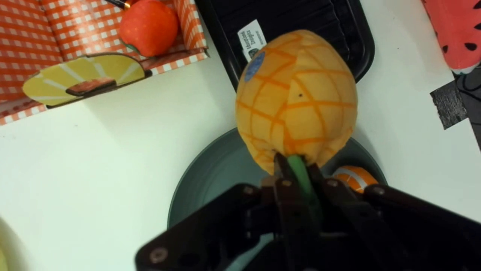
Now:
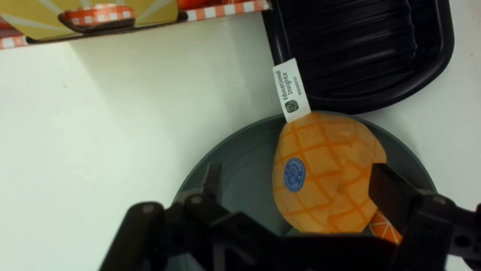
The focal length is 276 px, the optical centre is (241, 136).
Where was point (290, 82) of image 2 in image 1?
hidden
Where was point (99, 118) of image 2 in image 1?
[106, 146]
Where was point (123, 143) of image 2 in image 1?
[127, 162]
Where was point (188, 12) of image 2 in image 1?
[152, 69]
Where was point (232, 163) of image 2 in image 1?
[214, 166]
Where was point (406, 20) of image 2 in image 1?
[338, 29]
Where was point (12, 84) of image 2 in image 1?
[37, 130]
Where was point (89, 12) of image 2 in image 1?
[85, 82]
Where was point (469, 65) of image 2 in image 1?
[398, 56]
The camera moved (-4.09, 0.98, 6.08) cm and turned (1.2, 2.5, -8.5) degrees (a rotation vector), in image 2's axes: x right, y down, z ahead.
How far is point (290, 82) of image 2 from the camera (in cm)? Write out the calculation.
Same point in image 1: hidden, so can't triangulate
Estimated depth ≈ 21.4 cm
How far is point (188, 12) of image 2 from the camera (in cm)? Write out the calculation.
Same point in image 1: (152, 69)
Lens distortion: small
Corrected for the turn = (152, 69) rotated by (-1.2, -2.5, 8.5) degrees = (150, 61)
Shift in y = 61 - 12 = 49 px
Pixels from centre = 61 - 136 = -75 px
Depth = (focal length × move down - pixels from centre × move ahead) / shift = (276 × 0.98 - (-75) × 6.08) / 49 = (270.48 - (-456)) / 49 = 726.48 / 49 = 14.8 cm
